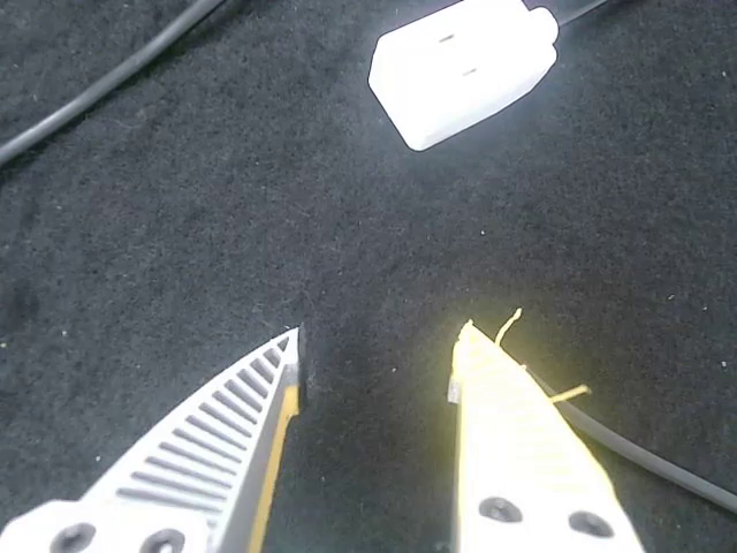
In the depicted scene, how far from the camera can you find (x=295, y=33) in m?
0.169

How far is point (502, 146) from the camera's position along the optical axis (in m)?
0.167

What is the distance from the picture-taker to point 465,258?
15.7cm

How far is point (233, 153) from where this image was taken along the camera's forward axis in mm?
158

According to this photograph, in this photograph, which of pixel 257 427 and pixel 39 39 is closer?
pixel 257 427

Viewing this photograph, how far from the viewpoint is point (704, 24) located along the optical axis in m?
0.188

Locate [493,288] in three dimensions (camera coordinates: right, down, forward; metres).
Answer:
(0.041, 0.006, 0.156)

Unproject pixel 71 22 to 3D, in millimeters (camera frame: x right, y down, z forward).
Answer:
(-89, -77, 164)

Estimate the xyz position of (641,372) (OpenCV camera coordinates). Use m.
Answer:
(0.084, 0.030, 0.155)

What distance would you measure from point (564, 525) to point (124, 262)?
126 mm

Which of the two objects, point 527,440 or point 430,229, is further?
point 430,229

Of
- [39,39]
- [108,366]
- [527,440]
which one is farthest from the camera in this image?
[39,39]

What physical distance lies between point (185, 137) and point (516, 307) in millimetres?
111

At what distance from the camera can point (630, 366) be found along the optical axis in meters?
0.155

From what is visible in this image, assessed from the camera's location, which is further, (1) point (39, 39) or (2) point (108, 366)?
(1) point (39, 39)

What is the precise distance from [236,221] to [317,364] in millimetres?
48

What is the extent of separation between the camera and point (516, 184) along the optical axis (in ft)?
0.540

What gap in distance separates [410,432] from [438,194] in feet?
0.232

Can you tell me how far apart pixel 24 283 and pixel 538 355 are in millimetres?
146

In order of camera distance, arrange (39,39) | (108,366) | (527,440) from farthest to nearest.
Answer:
(39,39), (108,366), (527,440)

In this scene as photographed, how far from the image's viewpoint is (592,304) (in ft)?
0.518

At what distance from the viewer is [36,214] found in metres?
0.149

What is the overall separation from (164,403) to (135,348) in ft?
0.056
